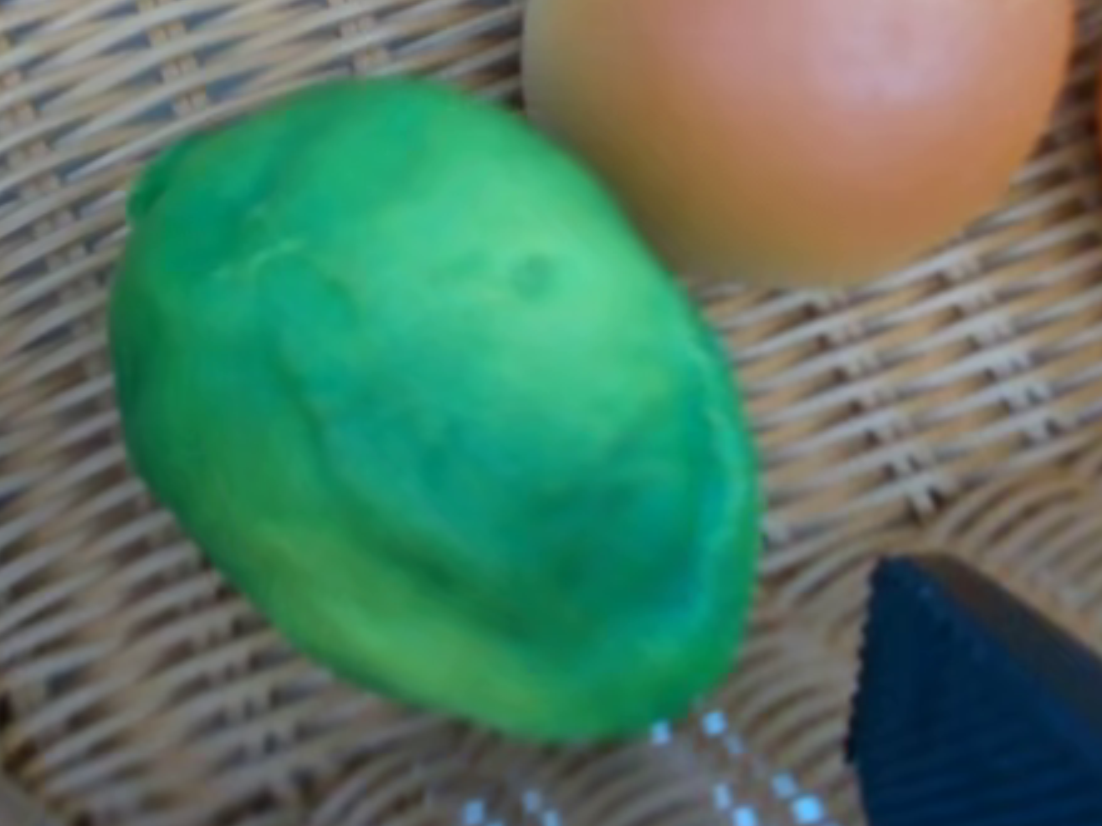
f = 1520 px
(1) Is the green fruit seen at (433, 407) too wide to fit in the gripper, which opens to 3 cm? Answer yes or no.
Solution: yes
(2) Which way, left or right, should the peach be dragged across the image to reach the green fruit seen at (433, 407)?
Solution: left
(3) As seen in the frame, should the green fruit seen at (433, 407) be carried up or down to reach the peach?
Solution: up
